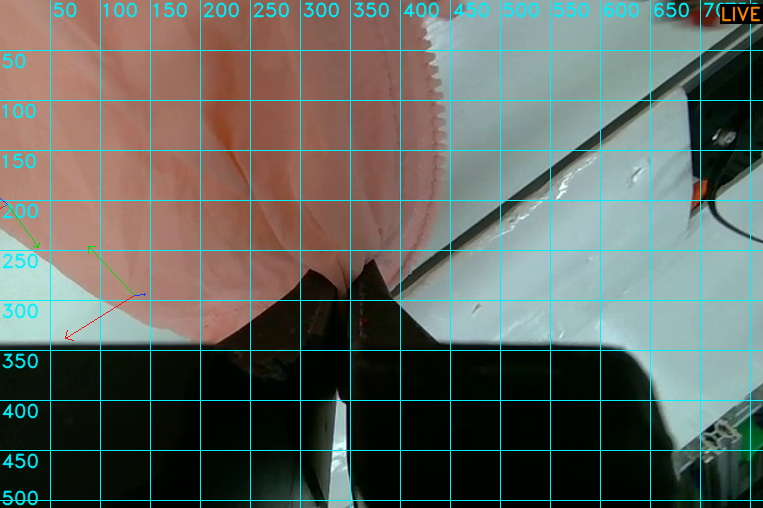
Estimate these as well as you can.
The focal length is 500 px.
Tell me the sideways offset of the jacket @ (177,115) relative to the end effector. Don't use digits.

Left by six centimetres.

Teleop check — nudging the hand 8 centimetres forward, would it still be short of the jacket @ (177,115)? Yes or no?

No.

